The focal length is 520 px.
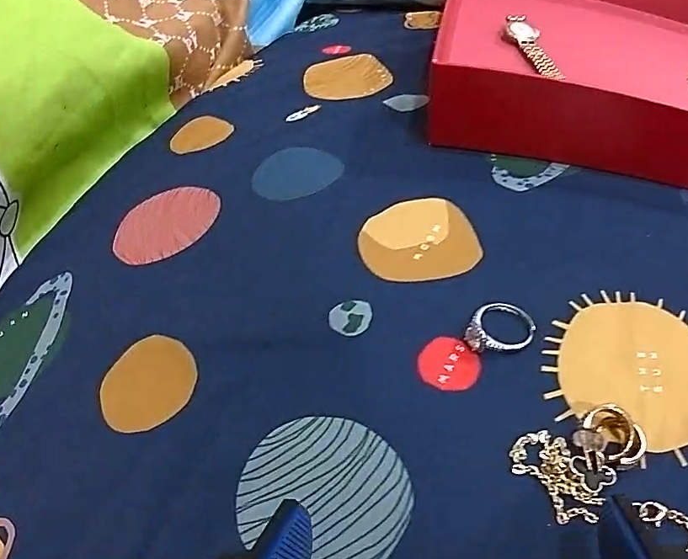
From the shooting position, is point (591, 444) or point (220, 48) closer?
point (591, 444)

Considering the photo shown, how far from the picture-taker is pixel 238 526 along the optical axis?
0.123m

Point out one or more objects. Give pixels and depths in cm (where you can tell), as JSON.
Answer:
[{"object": "gold watch", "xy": [532, 45], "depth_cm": 29.4}, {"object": "red tray", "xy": [619, 135], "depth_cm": 20.5}, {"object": "silver ring", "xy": [500, 328]}]

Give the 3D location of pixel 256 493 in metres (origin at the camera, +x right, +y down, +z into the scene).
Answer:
(-0.025, 0.056, 0.129)

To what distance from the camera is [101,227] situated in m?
0.219

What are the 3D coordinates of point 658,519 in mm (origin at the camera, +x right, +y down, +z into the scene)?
(85, 64, 111)

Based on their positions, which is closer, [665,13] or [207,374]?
[207,374]

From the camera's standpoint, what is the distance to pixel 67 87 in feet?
0.738

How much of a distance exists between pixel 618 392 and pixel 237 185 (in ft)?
0.580

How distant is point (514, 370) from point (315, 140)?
6.11 inches

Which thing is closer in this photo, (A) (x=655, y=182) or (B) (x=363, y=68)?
(A) (x=655, y=182)

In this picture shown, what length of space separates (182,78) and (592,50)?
0.882 feet

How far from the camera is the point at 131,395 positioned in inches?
6.07

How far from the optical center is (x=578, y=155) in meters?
0.221

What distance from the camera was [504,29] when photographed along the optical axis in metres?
0.316

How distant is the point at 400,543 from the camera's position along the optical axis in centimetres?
11.7

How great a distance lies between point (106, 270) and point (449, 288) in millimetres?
136

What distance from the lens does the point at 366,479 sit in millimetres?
129
